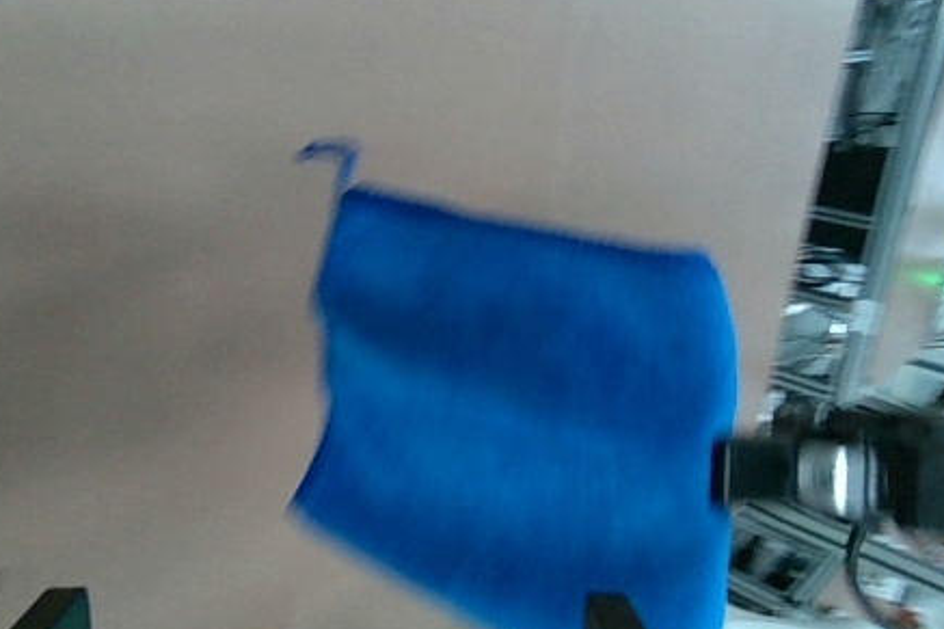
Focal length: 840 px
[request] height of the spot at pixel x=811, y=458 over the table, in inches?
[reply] About 16.0 inches
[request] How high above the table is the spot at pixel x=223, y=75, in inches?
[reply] About 0.0 inches
